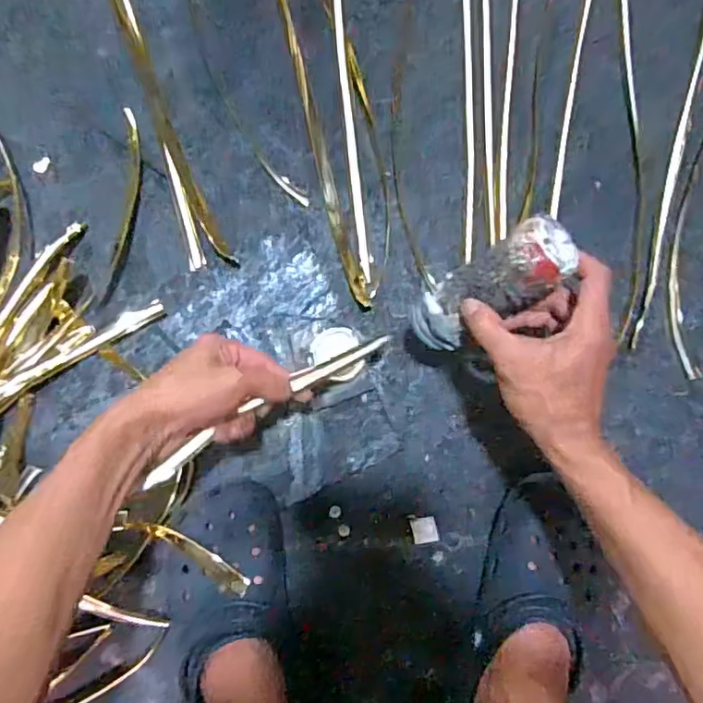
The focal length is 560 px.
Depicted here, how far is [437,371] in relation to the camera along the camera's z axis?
1.825 feet

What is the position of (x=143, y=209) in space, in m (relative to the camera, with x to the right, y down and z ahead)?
(-0.204, -0.140, 0.549)

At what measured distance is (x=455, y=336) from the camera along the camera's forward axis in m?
0.46

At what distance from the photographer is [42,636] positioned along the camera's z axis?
0.984 feet

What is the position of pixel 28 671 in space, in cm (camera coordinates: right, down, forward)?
(-17.0, 16.8, 29.0)

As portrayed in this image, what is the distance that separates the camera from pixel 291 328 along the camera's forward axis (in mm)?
538

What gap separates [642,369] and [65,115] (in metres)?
0.63

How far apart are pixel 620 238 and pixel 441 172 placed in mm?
191

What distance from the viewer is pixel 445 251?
1.880ft

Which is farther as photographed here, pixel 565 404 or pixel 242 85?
pixel 242 85

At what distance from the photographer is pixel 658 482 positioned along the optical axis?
57.3 centimetres

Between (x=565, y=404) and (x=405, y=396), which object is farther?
(x=405, y=396)

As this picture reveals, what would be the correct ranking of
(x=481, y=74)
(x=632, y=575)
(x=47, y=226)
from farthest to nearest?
(x=481, y=74) → (x=47, y=226) → (x=632, y=575)

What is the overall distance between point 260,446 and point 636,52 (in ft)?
1.80

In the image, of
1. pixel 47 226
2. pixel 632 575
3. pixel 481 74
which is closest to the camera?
pixel 632 575

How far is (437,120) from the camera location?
58.9 centimetres

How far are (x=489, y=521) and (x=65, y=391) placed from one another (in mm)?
411

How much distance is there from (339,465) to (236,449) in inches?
3.94

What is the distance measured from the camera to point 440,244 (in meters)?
0.58

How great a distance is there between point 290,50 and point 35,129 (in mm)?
263

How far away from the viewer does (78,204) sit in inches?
21.20

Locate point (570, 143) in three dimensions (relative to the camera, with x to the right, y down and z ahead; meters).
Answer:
(0.222, -0.211, 0.577)
